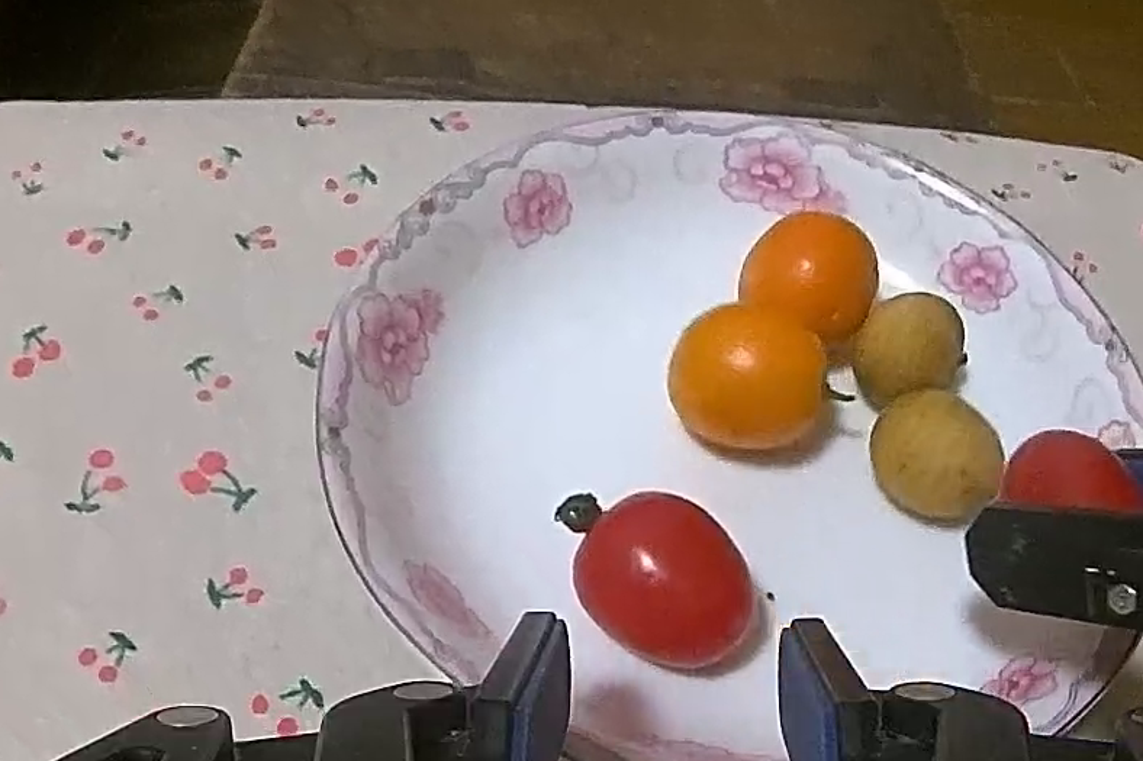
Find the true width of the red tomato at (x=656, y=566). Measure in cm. around 3.1 cm
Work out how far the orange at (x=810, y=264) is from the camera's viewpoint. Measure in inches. around 9.8 in
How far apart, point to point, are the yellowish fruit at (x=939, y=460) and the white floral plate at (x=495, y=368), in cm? around 10.2 cm
